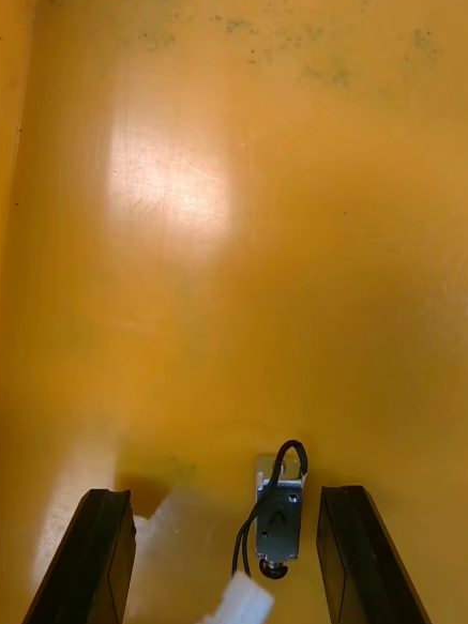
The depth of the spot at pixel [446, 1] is 3 inches.
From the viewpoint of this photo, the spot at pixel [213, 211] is 4 inches away.
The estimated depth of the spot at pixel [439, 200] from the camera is 4 inches.
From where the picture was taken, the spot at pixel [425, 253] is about 4 inches away.
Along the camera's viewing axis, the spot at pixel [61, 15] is 4 inches out.
